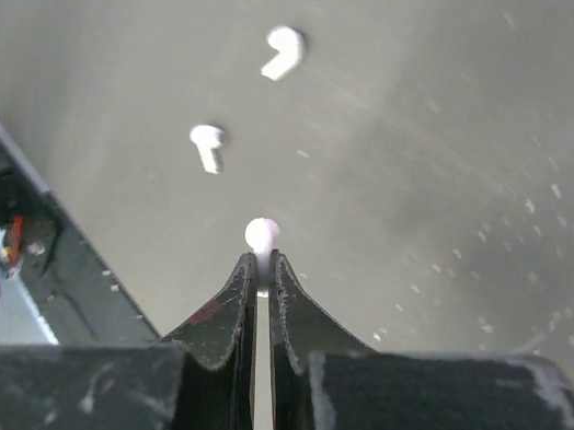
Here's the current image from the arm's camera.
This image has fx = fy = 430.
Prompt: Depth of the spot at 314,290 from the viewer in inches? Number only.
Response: 10.2

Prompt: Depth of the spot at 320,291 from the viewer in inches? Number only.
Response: 10.1

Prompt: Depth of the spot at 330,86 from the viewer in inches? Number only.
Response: 9.6

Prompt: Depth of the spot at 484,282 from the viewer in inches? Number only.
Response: 8.1

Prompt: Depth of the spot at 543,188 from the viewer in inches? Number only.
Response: 7.4

